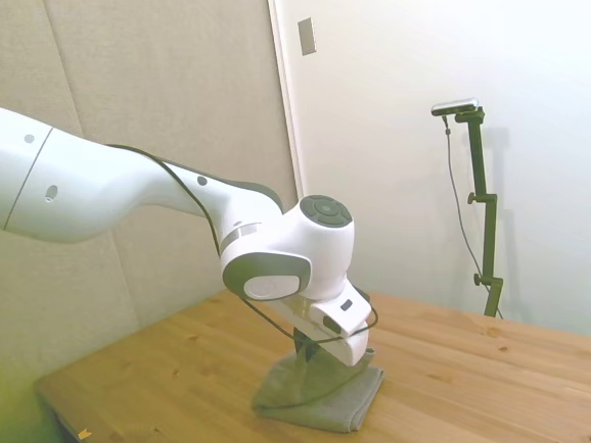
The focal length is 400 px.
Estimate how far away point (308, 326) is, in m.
0.641
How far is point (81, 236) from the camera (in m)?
0.394
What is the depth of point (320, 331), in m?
0.624
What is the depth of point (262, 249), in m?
0.483
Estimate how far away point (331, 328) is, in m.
0.573
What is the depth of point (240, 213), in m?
0.532
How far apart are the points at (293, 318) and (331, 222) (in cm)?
24.1
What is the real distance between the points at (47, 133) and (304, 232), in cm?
27.4
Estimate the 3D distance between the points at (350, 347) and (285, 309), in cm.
13.5
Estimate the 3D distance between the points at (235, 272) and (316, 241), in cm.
10.4
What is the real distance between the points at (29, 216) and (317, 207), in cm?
29.1
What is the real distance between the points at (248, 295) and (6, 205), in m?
0.259
